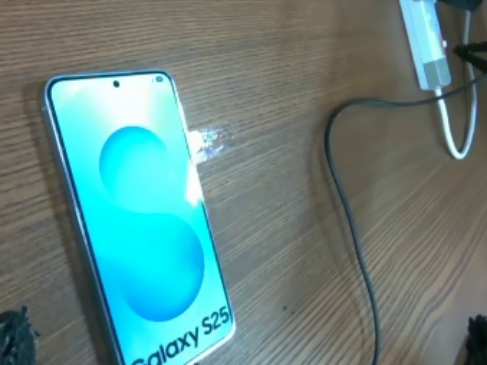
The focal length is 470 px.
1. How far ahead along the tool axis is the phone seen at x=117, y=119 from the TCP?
That'd be 13.4 cm.
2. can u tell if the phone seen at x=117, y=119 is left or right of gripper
Pretty sure it's left.
